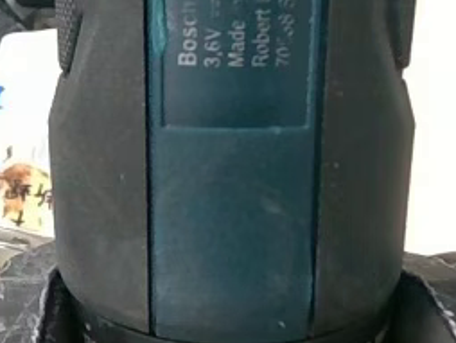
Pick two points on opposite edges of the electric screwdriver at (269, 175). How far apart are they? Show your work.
Real span ≈ 3.6 cm
Endpoints: (54, 175), (408, 175)
Span in the image = 408 − 54 = 354 px
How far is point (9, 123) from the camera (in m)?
0.542
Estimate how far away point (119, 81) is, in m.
0.065
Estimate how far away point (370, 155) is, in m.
0.067
